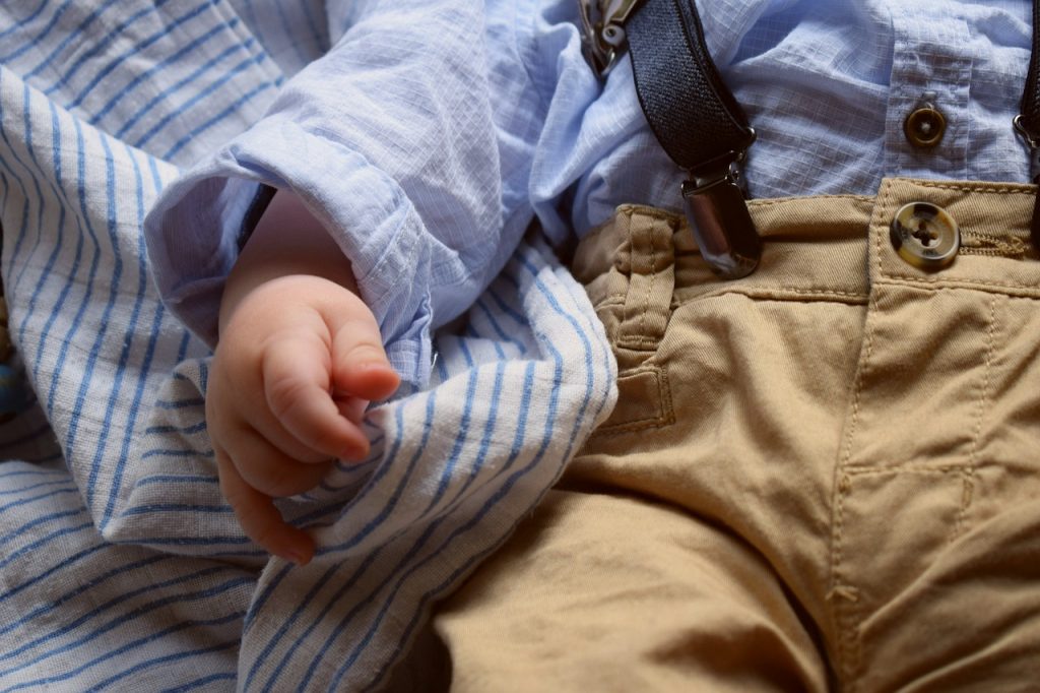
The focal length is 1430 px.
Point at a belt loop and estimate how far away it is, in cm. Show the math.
Location: (648, 282)
Opposite edges: (642, 351), (654, 214)
Size in the image = sqrt((654 - 642)^2 + (351 - 214)^2) = 138 px
Real size ≈ 3.0 cm
Depth = focal length * real size / size in the image = 1430 * 3.0 / 138 = 31.1 cm
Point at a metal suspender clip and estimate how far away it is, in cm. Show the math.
Location: (723, 216)
Opposite edges: (711, 162), (734, 277)
Size in the image = sqrt((734 - 711)^2 + (277 - 162)^2) = 117 px
Real size ≈ 2.5 cm
Depth = focal length * real size / size in the image = 1430 * 2.5 / 117 = 30.6 cm
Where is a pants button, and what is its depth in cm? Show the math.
Location: (924, 235)
Opposite edges: (896, 212), (953, 258)
Size in the image = sqrt((953 - 896)^2 + (258 - 212)^2) = 73 px
Real size ≈ 1.5 cm
Depth = focal length * real size / size in the image = 1430 * 1.5 / 73 = 29.4 cm
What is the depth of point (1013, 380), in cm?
27.7
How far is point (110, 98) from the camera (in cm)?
36.1
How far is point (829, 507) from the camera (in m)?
0.276
